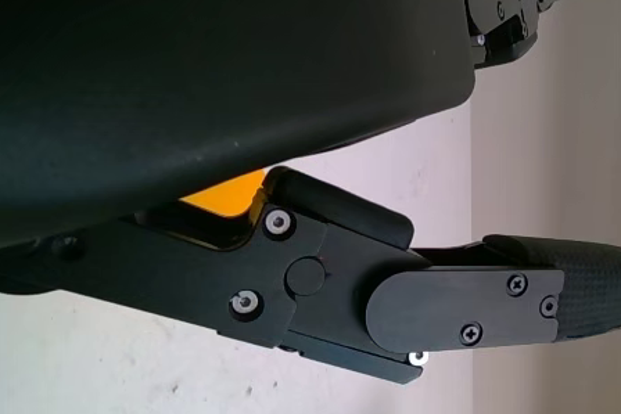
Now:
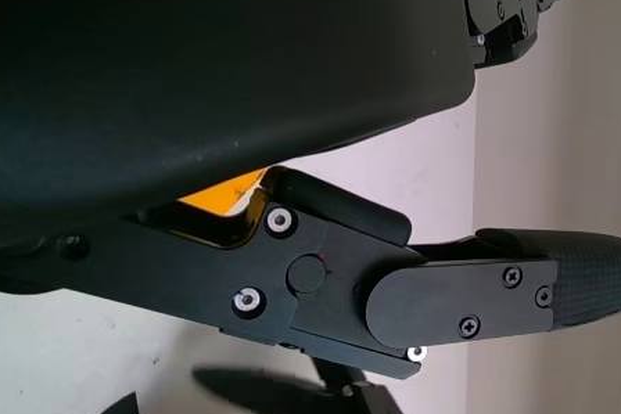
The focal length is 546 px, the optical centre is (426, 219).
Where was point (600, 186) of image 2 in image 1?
[598, 176]
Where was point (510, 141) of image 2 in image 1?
[507, 136]
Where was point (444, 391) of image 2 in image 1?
[451, 384]
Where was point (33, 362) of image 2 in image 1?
[61, 404]
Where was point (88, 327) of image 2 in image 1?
[109, 366]
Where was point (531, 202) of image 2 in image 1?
[530, 195]
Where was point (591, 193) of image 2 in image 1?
[588, 183]
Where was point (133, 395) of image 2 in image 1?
out of view
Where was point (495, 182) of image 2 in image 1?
[493, 176]
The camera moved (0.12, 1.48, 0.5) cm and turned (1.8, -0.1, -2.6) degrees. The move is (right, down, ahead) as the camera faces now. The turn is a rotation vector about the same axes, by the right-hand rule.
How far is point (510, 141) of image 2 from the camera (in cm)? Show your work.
Match in image 1: (507, 136)
Lens distortion: small
Without the rotation = (507, 136) rotated by (-1.8, 0.1, 2.6) degrees = (511, 157)
Disparity in y = 157 - 141 = 16 px
Pixels from centre = 157 - 219 = -62 px
Depth = (focal length * move down - pixels from centre * move ahead) / disparity = (546 * 1.48 - (-62) * 0.5) / 16 = (808.08 - (-31)) / 16 = 839.08 / 16 = 52.4 cm
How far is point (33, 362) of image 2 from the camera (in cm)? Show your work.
Match in image 1: (61, 404)
Lens distortion: small
Without the rotation = (61, 404) rotated by (-1.8, 0.1, 2.6) degrees = (50, 406)
Disparity in y = 406 - 362 = 44 px
Pixels from centre = 406 - 219 = 187 px
Depth = (focal length * move down - pixels from centre * move ahead) / disparity = (546 * 1.48 - 187 * 0.5) / 44 = (808.08 - 93.5) / 44 = 714.58 / 44 = 16.2 cm
